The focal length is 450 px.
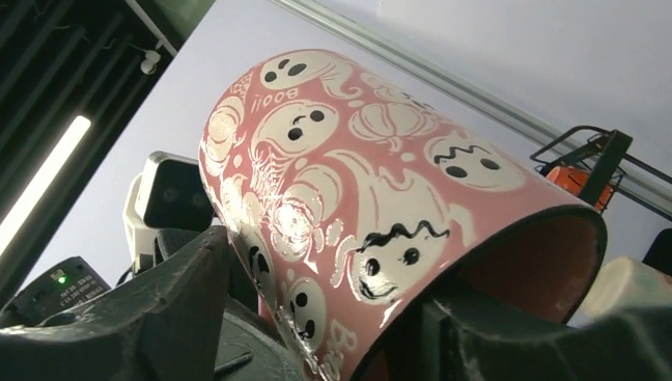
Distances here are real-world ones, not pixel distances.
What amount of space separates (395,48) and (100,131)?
2238mm

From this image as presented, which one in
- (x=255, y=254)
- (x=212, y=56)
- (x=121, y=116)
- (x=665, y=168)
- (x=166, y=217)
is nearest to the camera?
(x=255, y=254)

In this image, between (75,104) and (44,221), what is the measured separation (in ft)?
2.31

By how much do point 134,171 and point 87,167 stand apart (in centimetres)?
202.2

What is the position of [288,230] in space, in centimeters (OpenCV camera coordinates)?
(-1.2, 1.0, 11.1)

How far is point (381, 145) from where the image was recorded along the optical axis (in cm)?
11.2

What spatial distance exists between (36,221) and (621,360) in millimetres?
2947

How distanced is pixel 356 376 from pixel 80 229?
885 mm

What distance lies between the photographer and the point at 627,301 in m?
0.45

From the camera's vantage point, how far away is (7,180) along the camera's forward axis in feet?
7.26

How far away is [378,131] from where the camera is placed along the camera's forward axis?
11.6 centimetres

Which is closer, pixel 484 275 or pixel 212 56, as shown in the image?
pixel 484 275

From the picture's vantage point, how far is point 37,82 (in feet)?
6.85

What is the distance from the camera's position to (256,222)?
0.401 ft

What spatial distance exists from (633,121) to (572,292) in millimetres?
654

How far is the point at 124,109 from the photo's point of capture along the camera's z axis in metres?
2.58

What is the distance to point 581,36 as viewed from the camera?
0.57 m

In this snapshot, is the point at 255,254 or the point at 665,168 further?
the point at 665,168

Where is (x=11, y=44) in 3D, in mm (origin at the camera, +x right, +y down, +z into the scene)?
(-1469, -663, 1922)

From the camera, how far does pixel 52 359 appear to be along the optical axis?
0.04 meters

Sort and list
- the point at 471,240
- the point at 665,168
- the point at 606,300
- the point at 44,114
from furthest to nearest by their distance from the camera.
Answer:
the point at 44,114 > the point at 665,168 > the point at 606,300 > the point at 471,240

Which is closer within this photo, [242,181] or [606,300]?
[242,181]

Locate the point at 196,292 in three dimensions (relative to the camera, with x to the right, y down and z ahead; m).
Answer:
(-0.028, 0.020, 0.089)
